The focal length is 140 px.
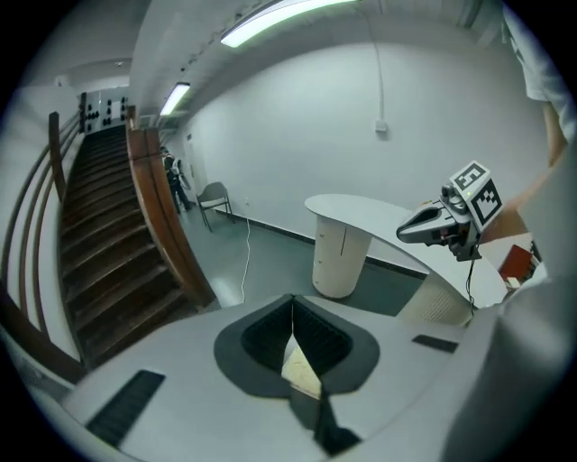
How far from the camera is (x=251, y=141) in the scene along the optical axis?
148.8cm

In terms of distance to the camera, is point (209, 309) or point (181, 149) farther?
point (181, 149)

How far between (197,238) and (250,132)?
1644mm

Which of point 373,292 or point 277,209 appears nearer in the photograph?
point 373,292

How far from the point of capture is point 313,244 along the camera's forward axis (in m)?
1.651

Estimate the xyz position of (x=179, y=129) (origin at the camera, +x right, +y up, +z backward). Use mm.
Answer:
(-2747, 2518, -2360)

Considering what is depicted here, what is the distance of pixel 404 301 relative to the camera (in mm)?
910

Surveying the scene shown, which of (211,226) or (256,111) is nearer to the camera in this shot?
(256,111)

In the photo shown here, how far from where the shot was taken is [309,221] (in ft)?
5.077

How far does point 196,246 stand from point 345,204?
1858 millimetres

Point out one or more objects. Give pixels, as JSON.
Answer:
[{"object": "thin black cable", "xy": [468, 284]}]

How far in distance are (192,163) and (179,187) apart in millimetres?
640

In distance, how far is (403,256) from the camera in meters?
1.102

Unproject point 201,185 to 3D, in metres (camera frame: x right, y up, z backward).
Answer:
(-1.987, 1.010, -2.660)

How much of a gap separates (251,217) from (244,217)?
7.45 inches

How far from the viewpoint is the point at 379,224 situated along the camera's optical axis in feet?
1.820

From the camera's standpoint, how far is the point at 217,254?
1.515 metres

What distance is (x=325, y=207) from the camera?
2.462 feet
